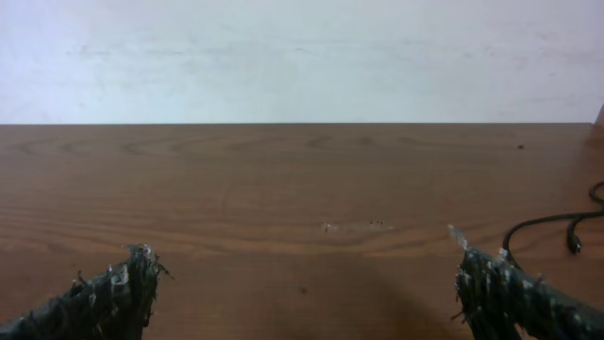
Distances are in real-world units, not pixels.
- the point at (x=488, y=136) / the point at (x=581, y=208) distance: 0.208 m
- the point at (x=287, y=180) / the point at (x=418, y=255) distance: 0.202 m
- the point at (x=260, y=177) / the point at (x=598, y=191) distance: 0.467 m
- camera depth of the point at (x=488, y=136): 0.559 m
